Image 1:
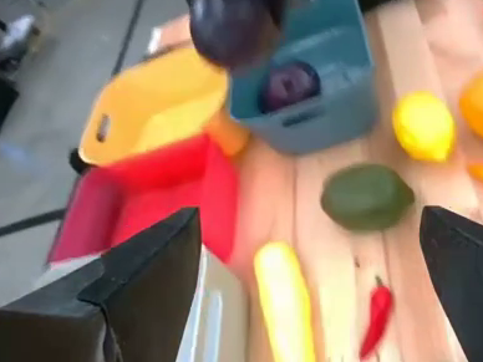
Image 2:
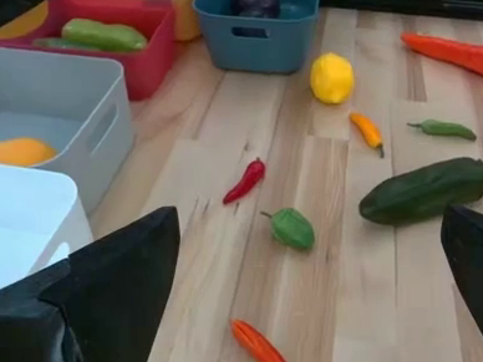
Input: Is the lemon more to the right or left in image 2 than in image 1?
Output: left
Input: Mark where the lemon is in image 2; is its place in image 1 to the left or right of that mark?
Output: right
